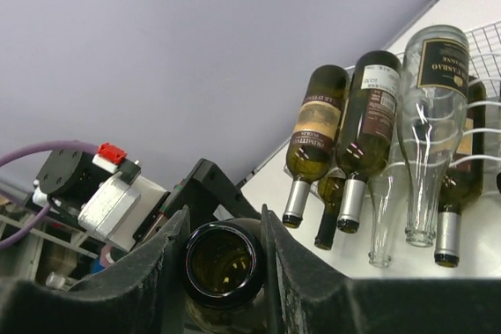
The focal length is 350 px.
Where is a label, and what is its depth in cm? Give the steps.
Position in the image: (444, 65)
Edge pixels: (420, 63), (468, 70)
Size in the image = sqrt((468 - 420)^2 + (70 - 63)^2) = 49 px
Real size: about 5.9 cm
Depth = focal length * real size / size in the image = 350 * 5.9 / 49 = 42.1 cm
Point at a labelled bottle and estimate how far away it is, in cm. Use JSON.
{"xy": [330, 185], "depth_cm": 60.5}
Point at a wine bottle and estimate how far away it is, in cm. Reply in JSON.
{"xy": [461, 185], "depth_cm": 45.8}
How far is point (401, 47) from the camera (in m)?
0.757
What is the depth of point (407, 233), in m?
0.401
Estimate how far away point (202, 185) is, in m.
0.294
